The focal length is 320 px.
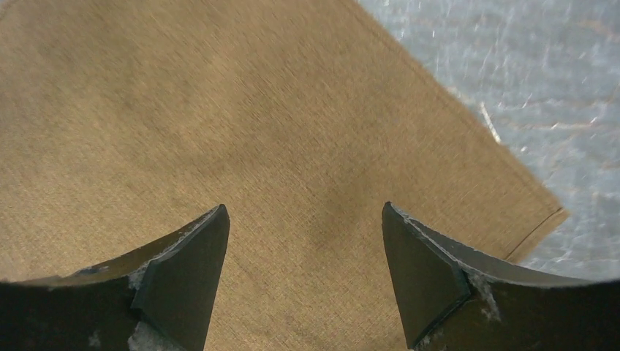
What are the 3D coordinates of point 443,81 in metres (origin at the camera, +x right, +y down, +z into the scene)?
(0.120, -0.085, 0.280)

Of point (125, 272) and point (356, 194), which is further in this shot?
point (356, 194)

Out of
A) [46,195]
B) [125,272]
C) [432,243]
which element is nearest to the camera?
[125,272]

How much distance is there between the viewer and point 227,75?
0.277 m

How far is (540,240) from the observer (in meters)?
0.278

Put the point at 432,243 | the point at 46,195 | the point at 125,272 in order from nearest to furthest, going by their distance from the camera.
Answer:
1. the point at 125,272
2. the point at 432,243
3. the point at 46,195

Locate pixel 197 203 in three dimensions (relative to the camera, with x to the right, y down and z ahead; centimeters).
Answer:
(-9.6, 2.3, 27.3)

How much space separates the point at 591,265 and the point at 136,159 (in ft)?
1.348

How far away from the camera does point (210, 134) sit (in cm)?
27.6

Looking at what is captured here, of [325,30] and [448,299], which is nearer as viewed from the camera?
[448,299]

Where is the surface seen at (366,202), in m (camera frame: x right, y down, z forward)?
(0.051, 0.023, 0.276)

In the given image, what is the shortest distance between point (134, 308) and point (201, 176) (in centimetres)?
21.4

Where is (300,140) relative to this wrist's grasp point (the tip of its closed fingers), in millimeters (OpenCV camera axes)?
(-6, -49, 127)

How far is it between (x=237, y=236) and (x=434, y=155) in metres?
0.187

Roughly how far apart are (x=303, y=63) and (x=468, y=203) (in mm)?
191

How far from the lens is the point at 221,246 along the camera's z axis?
0.137 meters

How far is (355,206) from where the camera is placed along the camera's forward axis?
10.85 inches

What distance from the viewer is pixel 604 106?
282mm

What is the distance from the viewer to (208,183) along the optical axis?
0.899ft

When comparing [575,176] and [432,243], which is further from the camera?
[575,176]

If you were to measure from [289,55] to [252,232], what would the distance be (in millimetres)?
158

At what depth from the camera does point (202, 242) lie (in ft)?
0.364

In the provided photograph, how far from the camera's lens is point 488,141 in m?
0.279

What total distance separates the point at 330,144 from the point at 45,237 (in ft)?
0.852

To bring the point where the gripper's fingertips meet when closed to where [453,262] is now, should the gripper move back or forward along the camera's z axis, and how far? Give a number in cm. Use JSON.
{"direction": "back", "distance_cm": 6.8}

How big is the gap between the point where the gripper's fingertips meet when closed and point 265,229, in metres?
0.132

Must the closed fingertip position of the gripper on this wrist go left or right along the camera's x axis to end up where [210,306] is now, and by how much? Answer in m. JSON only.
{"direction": "left", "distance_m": 0.036}
